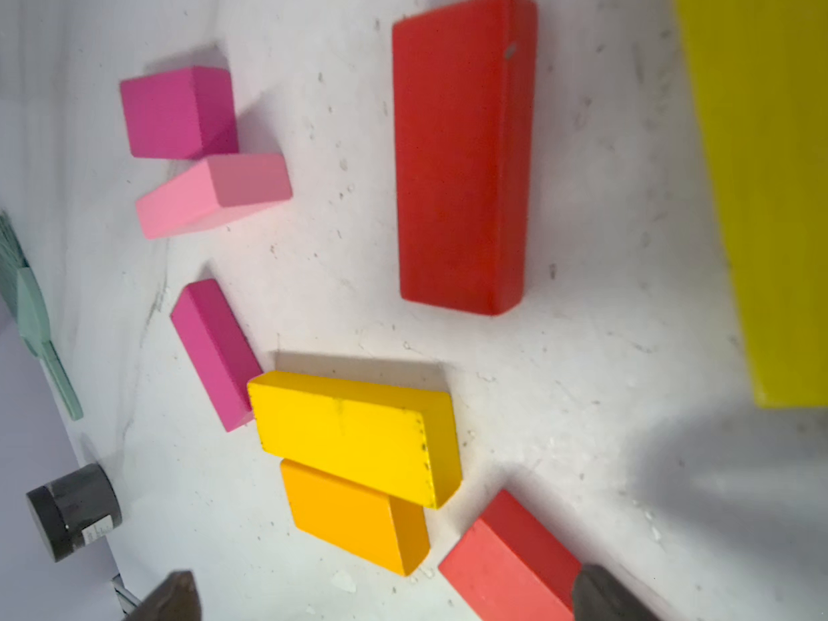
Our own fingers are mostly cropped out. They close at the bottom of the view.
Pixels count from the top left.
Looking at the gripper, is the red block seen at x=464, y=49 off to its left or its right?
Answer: right
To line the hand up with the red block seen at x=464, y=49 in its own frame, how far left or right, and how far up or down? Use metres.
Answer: right: 0.015 metres, then up: 0.096 metres
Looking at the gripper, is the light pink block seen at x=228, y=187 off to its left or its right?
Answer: left
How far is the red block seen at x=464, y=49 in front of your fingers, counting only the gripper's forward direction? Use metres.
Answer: approx. 0.043 metres
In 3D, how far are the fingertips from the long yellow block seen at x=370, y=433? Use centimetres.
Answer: approx. 5.2 centimetres
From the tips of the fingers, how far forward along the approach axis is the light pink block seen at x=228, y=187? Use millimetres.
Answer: approx. 82 millimetres
